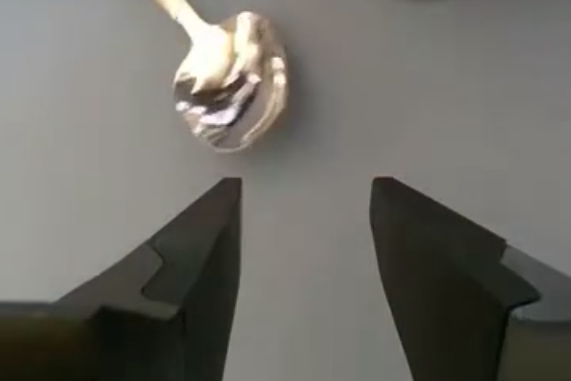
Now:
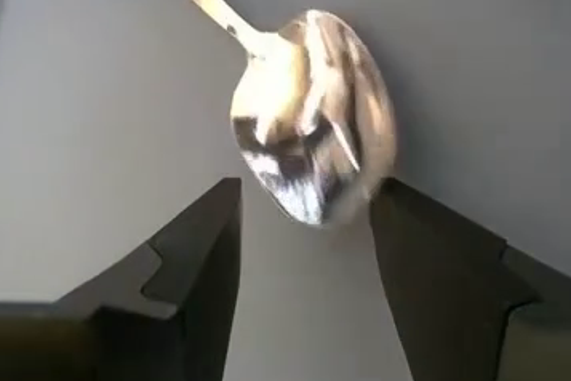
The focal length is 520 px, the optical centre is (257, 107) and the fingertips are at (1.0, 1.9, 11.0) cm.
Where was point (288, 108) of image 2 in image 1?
[219, 71]
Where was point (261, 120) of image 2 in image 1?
[198, 80]
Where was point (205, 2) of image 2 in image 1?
[164, 0]
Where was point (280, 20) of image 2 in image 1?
[222, 16]
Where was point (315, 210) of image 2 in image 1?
[223, 133]
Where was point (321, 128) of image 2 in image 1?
[240, 81]
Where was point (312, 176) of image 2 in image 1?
[226, 110]
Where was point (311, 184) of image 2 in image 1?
[223, 114]
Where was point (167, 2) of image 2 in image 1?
[129, 2]
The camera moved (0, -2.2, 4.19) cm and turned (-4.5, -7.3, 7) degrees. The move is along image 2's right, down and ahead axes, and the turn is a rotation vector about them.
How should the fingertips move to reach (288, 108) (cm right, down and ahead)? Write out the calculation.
Same point in image 1: (219, 71)
Lens distortion: small
Corrected for the turn = (219, 71) rotated by (4.5, 7.3, -7) degrees = (279, 31)
Disparity in y = 31 - 108 = -77 px
Pixels from centre = 31 - 107 = -76 px
Depth = (focal length · move down - pixels from centre · move ahead) / disparity = (520 · (-2.2) - (-76) · 4.19) / (-77) = (-1144 - (-318.44)) / (-77) = -825.56 / (-77) = 10.7 cm
Right of the camera = (x - centre x) · depth / focal length = (288 - 257) · 10.7 / 520 = 0.6 cm
Down from the camera = (y - centre y) · depth / focal length = (108 - 107) · 10.7 / 520 = 0.0 cm
From the fingertips = (right, down, depth) - fingertips = (0.6, 0.0, 10.7) - (1.0, 1.9, 11.0) = (-0.4, -1.9, -0.3) cm
Between the fingers? no
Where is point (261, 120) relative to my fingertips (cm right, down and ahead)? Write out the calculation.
Same point in image 1: (198, 80)
Lens distortion: small
Corrected for the turn = (198, 80) rotated by (4.5, 7.3, -7) degrees = (259, 43)
Disparity in y = 43 - 120 = -77 px
Pixels from centre = 43 - 107 = -64 px
Depth = (focal length · move down - pixels from centre · move ahead) / disparity = (520 · (-2.2) - (-64) · 4.19) / (-77) = (-1144 - (-268.16)) / (-77) = -875.84 / (-77) = 11.4 cm
Right of the camera = (x - centre x) · depth / focal length = (261 - 257) · 11.4 / 520 = 0.1 cm
Down from the camera = (y - centre y) · depth / focal length = (120 - 107) · 11.4 / 520 = 0.3 cm
From the fingertips = (right, down, depth) - fingertips = (0.1, 0.3, 11.4) - (1.0, 1.9, 11.0) = (-0.9, -1.6, 0.4) cm
Between the fingers? maybe
